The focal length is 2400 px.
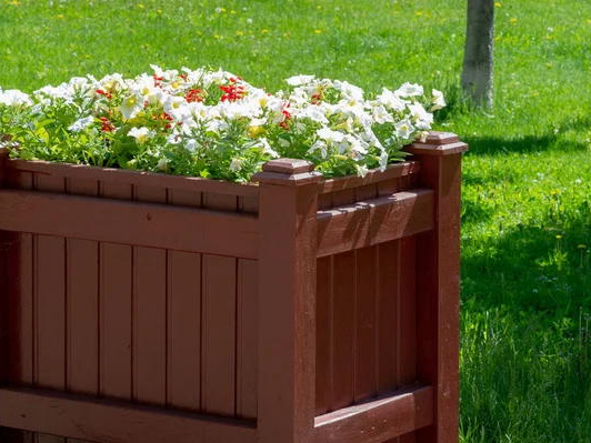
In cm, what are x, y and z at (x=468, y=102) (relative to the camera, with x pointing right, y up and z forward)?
(137, 94, 1910)

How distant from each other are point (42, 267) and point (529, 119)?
1269cm

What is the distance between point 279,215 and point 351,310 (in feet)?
1.93

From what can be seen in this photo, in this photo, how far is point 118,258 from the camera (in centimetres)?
602

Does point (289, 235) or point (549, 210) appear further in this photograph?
point (549, 210)

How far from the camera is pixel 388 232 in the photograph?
6.10 meters

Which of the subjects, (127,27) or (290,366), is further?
(127,27)

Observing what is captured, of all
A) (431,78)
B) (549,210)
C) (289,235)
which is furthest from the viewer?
(431,78)

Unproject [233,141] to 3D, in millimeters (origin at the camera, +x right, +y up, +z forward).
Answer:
(-150, 195, 5860)

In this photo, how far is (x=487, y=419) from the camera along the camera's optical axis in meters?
8.23

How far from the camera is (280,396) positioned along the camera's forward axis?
5633 mm

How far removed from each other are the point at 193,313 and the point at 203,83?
161cm

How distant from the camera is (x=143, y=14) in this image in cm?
2544

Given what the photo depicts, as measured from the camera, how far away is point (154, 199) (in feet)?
19.5

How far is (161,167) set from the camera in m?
5.96

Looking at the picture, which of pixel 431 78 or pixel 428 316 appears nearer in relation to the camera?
pixel 428 316

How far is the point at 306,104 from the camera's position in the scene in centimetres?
669

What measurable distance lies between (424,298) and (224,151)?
0.92 m

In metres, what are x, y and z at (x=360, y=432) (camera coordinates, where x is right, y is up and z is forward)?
(0.17, -0.54, 6.11)

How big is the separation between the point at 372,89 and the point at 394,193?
13788mm

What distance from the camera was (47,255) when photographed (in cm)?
621

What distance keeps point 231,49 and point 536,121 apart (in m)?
5.28

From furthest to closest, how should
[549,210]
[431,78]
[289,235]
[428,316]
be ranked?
[431,78] → [549,210] → [428,316] → [289,235]
